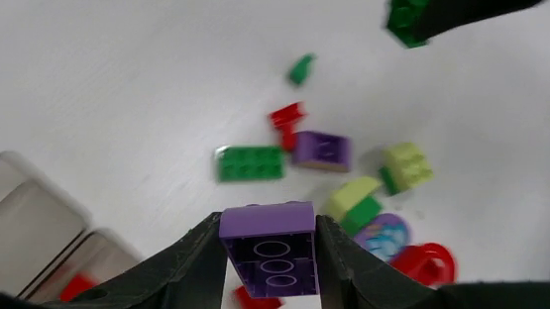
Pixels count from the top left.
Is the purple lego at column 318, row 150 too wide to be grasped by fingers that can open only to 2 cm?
yes
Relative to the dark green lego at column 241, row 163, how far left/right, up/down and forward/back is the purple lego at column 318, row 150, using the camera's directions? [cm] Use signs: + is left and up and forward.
(-7.3, 1.4, 1.6)
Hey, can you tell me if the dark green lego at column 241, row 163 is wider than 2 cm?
yes
